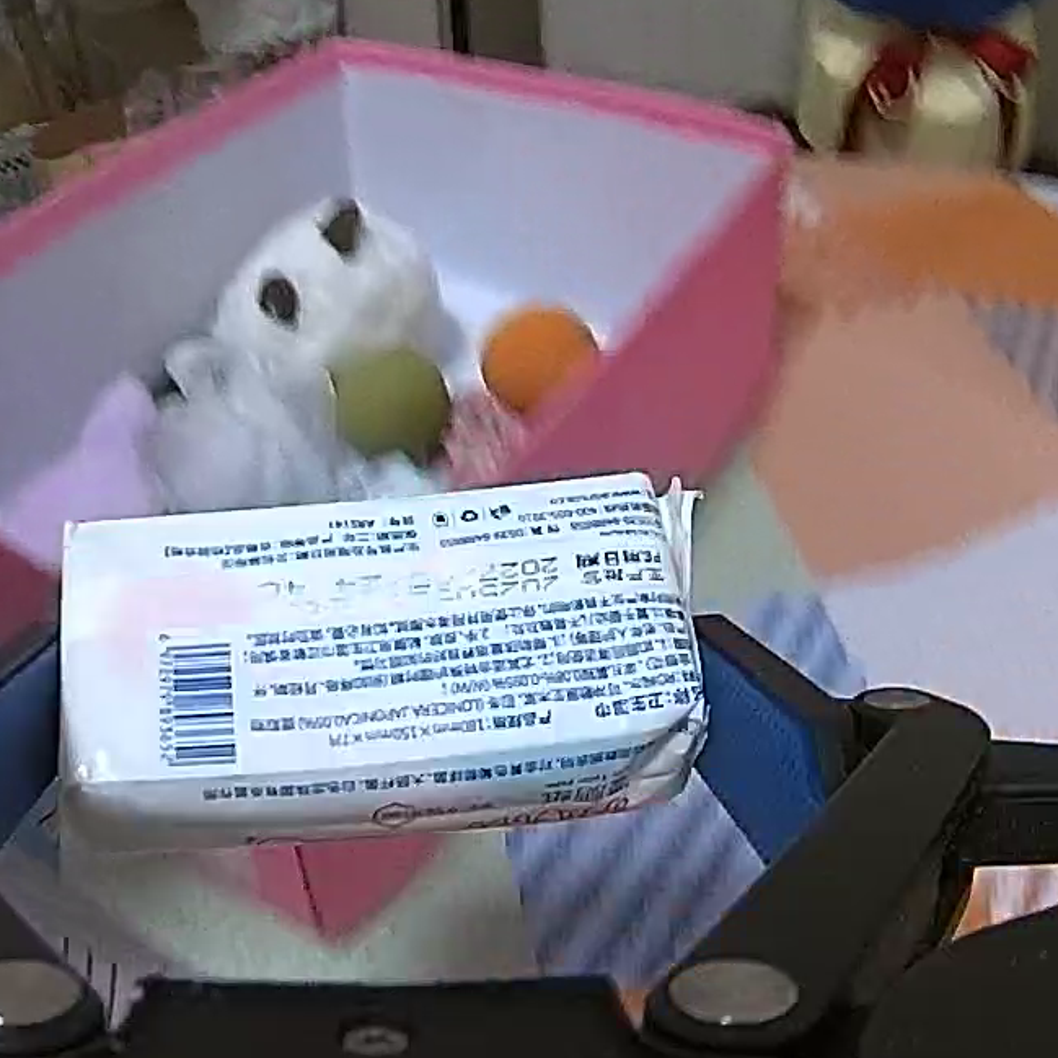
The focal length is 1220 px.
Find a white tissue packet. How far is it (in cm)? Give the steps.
Pixel: (478, 654)
Edges: (63, 689), (695, 640)
Size in the image = sqrt((695 - 63)^2 + (689 - 640)^2) = 634 px
Physical size ≈ 7.0 cm
Depth = focal length * physical size / size in the image = 1220 * 7.0 / 634 = 13.5 cm
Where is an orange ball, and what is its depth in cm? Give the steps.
Pixel: (540, 344)
Edges: (490, 389), (576, 315)
Size in the image = sqrt((576 - 490)^2 + (389 - 315)^2) = 113 px
Physical size ≈ 3.9 cm
Depth = focal length * physical size / size in the image = 1220 * 3.9 / 113 = 42.1 cm
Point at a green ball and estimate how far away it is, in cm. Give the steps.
Pixel: (396, 403)
Edges: (338, 417), (449, 399)
Size in the image = sqrt((449 - 338)^2 + (417 - 399)^2) = 112 px
Physical size ≈ 3.9 cm
Depth = focal length * physical size / size in the image = 1220 * 3.9 / 112 = 42.5 cm
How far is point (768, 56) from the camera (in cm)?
107.9
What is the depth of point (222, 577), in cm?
13.5
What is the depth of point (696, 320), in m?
0.354
